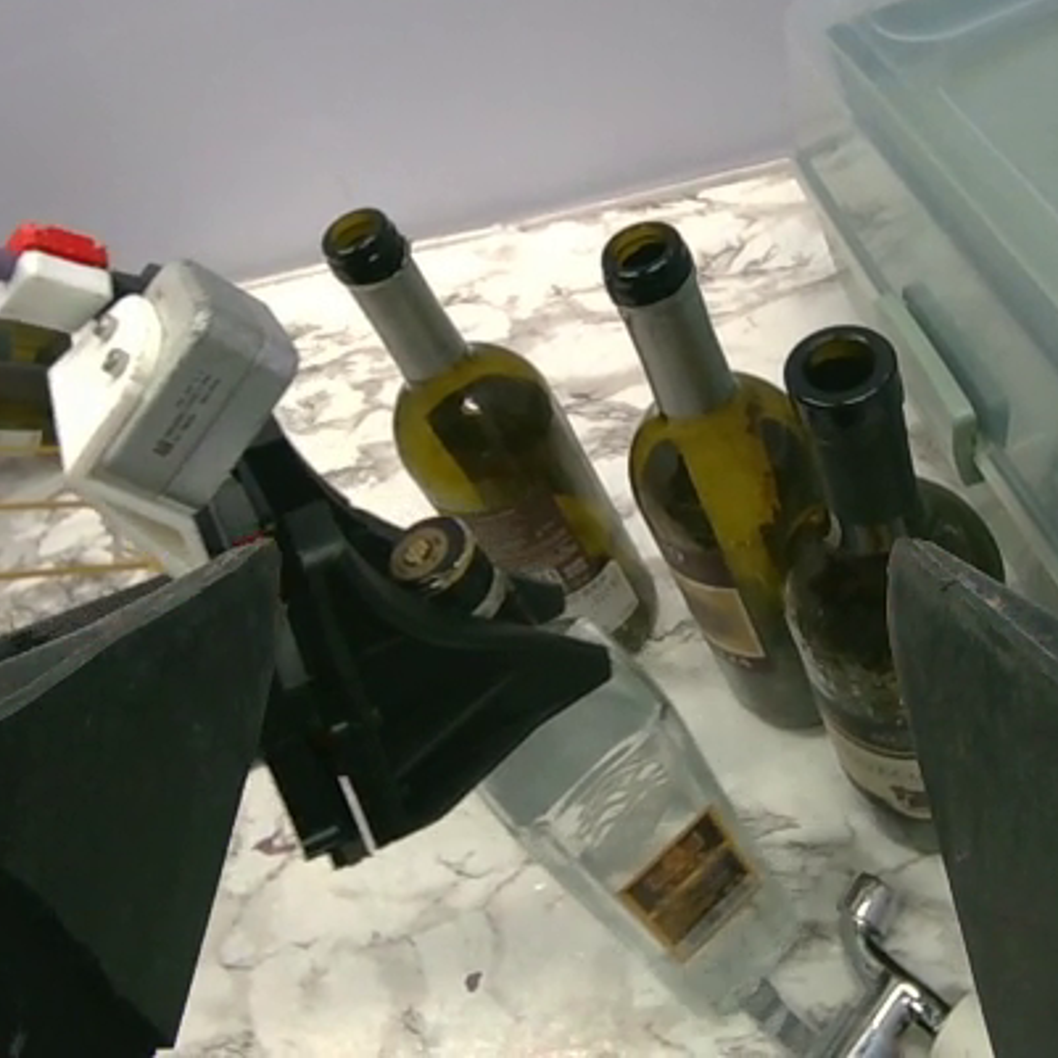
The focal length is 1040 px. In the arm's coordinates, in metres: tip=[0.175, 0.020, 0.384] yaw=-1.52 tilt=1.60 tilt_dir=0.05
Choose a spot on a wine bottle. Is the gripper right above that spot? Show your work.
Wine bottle: pixel (486, 444)
Where the gripper would land: (801, 922)
Error right in the image ≈ -0.112 m
Error up in the image ≈ 0.203 m
Image right, in the arm's axes = (cos(yaw), sin(yaw)) = (cos(-1.52), sin(-1.52)) = (0.051, -0.999)
Image up, in the arm's axes = (-sin(yaw), cos(yaw)) = (0.999, 0.051)
Move = error right * image right + error up * image up = -0.112 * (0.051, -0.999) + 0.203 * (0.999, 0.051) = (0.197, 0.122) m
Goal = tip + move = (0.175, 0.020) + (0.197, 0.122) = (0.372, 0.142) m
Length of the move = sqrt(0.197^2 + 0.122^2) = 0.232 m
Lined up (within 0.02 m)? 0.232 >= 0.02, so no
